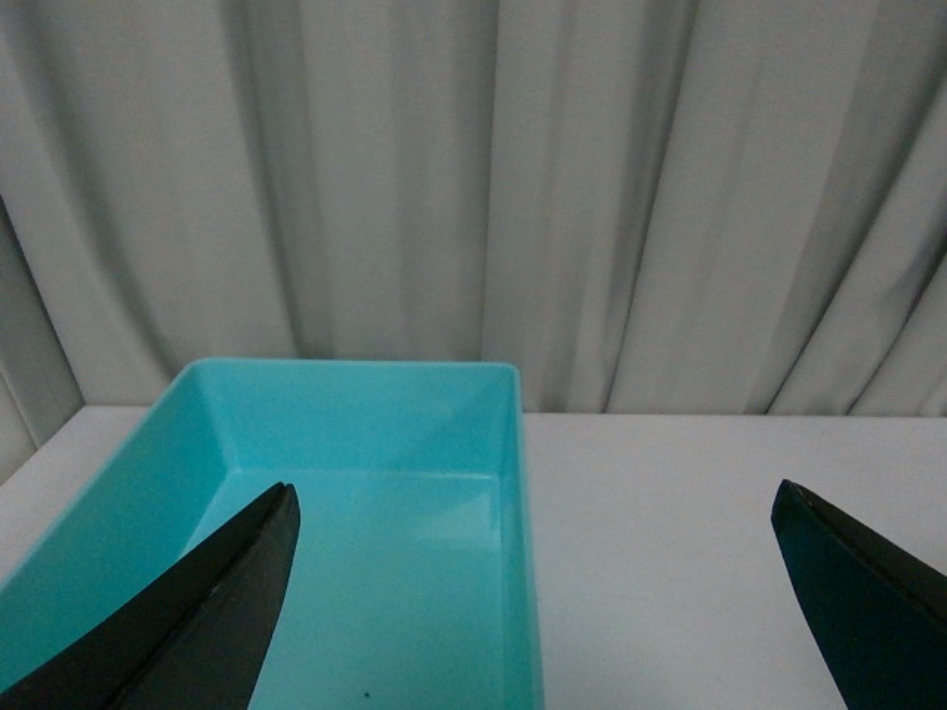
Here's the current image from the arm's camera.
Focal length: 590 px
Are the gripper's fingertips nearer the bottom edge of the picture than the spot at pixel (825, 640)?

no

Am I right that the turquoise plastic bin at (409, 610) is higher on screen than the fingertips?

no

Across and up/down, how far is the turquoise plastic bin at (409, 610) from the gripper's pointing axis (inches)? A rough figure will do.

2 inches to the left, 10 inches down

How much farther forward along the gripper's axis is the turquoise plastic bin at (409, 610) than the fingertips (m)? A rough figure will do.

0.17 metres

